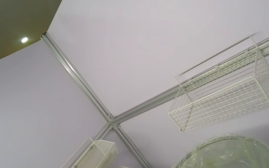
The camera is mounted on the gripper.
Q: Please compare the point at x=26, y=167 and the point at x=59, y=134 and say which is nearer to the camera.
A: the point at x=26, y=167
Q: Answer this for the image: the point at x=14, y=129 closer to the camera than the point at x=78, y=104? Reply YES or NO.
A: YES
Q: What's the depth to the point at x=51, y=138 in centimeters?
A: around 83.9 cm
Q: Compute the depth of the point at x=129, y=152 in camera coordinates. [centimeters]
A: around 107.2 cm
